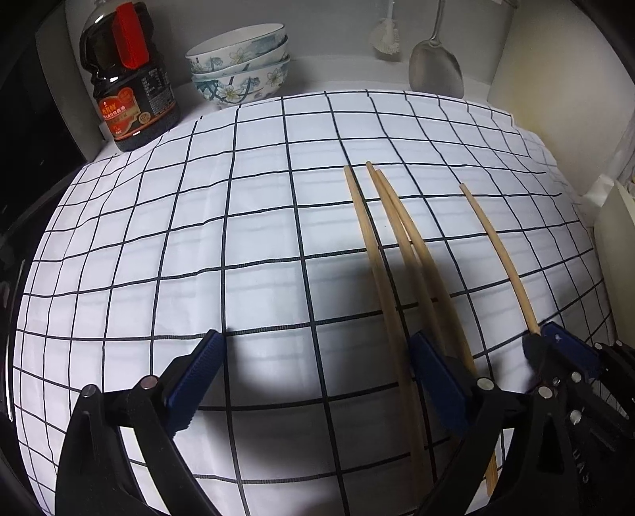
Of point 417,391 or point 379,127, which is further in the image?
point 379,127

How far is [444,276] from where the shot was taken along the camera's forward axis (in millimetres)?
132

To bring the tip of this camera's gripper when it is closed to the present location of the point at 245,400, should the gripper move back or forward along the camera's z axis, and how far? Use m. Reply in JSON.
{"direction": "back", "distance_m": 0.031}

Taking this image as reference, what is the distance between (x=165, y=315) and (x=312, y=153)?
6.37 inches

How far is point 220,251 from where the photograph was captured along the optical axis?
0.14 m

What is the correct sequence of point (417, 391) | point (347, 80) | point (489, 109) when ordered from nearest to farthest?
point (417, 391)
point (489, 109)
point (347, 80)

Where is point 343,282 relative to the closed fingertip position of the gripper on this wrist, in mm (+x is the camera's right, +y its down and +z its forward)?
(14, -25, 1)

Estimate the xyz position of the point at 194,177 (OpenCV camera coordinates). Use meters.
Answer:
(-0.103, -0.073, 0.175)

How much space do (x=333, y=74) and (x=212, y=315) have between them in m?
0.36

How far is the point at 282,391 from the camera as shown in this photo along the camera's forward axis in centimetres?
10.3

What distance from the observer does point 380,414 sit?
0.319 ft

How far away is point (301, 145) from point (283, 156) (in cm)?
2.2

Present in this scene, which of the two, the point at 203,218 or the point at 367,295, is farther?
the point at 203,218

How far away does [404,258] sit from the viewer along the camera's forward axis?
137 mm

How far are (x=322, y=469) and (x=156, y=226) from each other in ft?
0.62

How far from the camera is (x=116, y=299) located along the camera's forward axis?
12.4cm

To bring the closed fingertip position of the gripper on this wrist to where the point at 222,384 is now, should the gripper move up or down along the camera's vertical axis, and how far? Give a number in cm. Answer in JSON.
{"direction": "down", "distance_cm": 2.4}

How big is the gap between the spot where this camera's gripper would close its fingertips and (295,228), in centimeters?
6.1

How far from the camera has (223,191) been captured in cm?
16.6

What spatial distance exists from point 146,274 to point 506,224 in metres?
0.27

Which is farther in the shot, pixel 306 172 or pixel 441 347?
pixel 306 172

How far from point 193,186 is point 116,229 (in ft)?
0.26

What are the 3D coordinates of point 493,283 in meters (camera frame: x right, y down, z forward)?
(0.116, 0.012, 0.129)

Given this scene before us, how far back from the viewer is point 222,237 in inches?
5.73

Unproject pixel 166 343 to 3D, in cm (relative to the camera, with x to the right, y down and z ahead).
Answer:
(-8.4, 4.3, 11.2)

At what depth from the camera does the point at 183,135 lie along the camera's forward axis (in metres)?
0.20

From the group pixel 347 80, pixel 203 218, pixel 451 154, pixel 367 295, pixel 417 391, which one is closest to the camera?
pixel 417 391
